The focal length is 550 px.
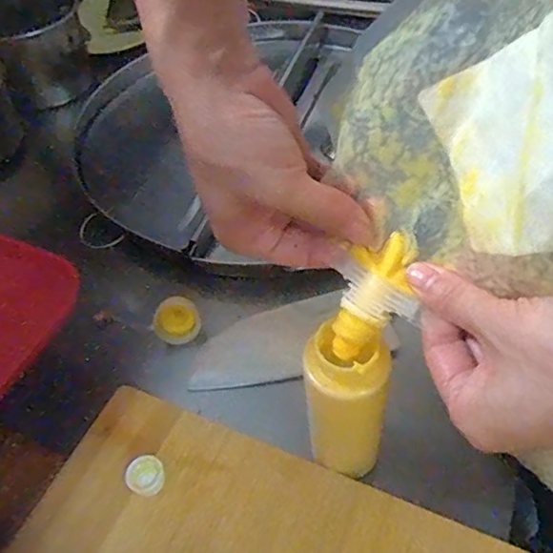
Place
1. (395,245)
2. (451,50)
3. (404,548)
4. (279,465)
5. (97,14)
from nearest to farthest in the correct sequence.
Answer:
(451,50), (395,245), (404,548), (279,465), (97,14)

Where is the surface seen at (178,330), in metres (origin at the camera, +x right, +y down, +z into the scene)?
(-0.084, 0.046, 0.467)

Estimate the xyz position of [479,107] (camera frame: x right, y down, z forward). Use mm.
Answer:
(80, -67, 215)

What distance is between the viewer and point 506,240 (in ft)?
0.711

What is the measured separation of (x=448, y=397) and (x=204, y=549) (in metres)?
0.205

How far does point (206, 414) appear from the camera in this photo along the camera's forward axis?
43.0cm

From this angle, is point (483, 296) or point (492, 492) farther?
point (492, 492)

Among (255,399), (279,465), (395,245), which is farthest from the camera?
(255,399)

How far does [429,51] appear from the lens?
22.0 cm

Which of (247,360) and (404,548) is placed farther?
(247,360)

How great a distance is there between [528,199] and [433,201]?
0.208ft

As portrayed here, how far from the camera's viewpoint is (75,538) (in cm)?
35.8

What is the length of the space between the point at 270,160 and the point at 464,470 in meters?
0.262

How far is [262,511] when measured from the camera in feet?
1.189

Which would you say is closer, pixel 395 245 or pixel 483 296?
pixel 483 296

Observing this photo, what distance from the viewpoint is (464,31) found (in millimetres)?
209

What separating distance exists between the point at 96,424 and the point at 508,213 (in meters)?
0.331

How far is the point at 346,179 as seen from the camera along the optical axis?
26.9cm

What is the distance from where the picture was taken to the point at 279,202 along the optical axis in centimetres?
25.7

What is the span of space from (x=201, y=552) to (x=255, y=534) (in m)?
0.036

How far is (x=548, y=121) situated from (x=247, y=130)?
0.118m

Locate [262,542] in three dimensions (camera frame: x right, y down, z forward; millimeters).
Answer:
(-9, 171, 351)

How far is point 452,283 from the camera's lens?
24.8cm
